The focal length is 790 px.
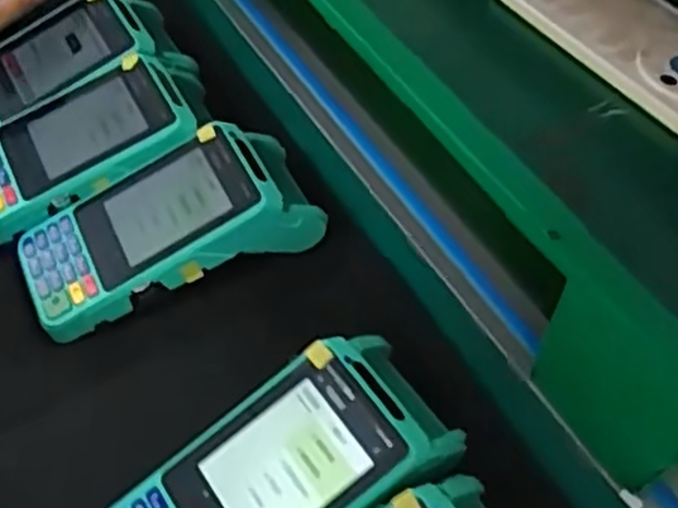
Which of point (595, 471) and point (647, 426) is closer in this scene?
point (647, 426)

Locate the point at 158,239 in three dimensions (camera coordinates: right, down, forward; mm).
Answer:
(-102, -8, 446)

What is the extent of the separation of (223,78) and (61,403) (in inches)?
11.63

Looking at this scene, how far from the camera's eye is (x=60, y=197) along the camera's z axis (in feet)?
1.552

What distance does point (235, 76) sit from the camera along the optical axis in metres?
0.623

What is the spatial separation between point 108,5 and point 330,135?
18.0 centimetres

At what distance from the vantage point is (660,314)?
36.3cm

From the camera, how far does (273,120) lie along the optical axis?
0.593 metres

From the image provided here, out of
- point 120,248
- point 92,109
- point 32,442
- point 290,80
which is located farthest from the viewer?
point 290,80

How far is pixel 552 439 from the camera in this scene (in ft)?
1.437

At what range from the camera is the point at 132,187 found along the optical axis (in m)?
0.473

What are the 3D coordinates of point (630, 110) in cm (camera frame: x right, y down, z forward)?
(16.2, -8.0, 43.8)

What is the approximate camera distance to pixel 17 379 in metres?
0.432

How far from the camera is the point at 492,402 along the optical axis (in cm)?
45.3

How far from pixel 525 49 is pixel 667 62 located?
0.294ft

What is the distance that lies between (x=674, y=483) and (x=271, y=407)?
221 millimetres

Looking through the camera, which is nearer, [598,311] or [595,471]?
[598,311]

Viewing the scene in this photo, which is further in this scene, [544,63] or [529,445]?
[544,63]

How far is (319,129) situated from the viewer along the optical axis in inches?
22.96

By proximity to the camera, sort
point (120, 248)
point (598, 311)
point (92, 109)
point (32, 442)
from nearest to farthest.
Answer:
point (598, 311)
point (32, 442)
point (120, 248)
point (92, 109)

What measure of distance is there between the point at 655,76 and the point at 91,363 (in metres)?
0.354

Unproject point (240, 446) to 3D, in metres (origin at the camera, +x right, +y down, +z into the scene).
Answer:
(-0.047, 0.092, 0.376)

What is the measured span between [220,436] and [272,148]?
0.201 meters
